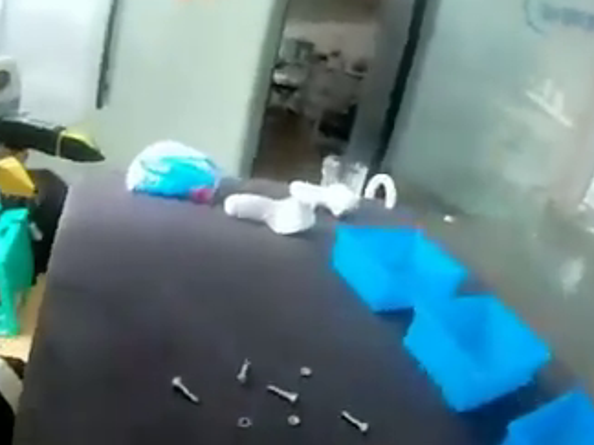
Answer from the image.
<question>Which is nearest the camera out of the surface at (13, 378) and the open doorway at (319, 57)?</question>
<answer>the surface at (13, 378)</answer>
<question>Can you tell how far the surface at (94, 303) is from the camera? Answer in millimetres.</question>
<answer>322 millimetres</answer>
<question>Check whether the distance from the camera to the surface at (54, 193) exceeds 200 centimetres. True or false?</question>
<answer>false</answer>
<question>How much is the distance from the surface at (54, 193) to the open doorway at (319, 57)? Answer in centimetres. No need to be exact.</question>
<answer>125 centimetres</answer>
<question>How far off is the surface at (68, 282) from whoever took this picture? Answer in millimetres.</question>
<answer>337 millimetres</answer>
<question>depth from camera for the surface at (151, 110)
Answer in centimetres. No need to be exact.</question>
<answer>164 centimetres</answer>
